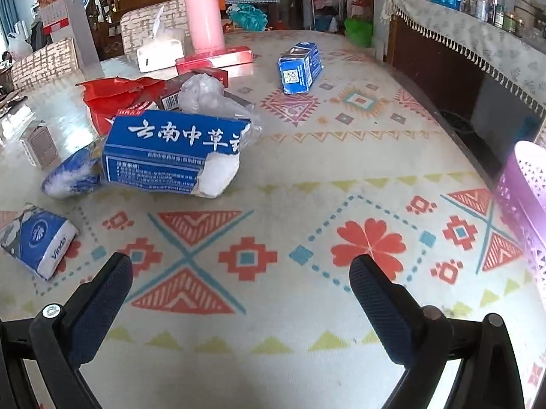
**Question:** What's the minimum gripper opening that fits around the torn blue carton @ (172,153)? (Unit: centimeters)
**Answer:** 6.2 cm.

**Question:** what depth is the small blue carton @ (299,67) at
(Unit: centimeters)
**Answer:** 29.9 cm.

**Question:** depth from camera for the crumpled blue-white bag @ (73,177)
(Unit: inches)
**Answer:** 7.9 in.

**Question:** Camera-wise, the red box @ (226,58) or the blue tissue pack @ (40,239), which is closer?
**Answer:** The blue tissue pack.

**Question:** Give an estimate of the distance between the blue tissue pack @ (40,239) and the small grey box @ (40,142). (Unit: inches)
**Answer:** 7.0 in.

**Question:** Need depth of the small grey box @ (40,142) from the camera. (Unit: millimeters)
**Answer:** 267 mm.

